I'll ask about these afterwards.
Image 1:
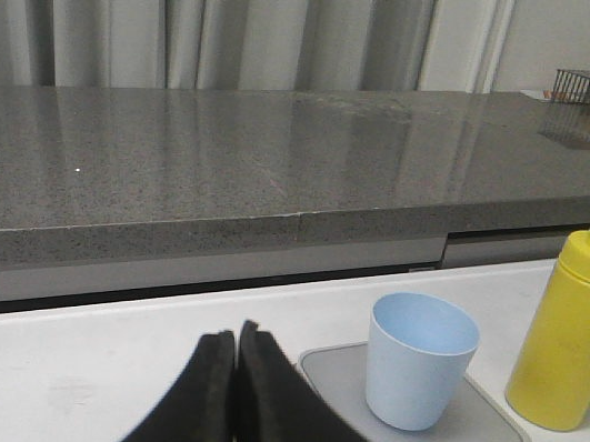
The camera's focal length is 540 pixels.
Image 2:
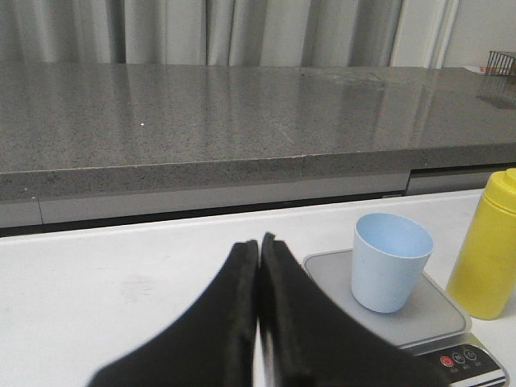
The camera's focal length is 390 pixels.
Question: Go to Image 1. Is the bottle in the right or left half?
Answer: right

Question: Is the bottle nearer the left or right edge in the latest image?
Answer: right

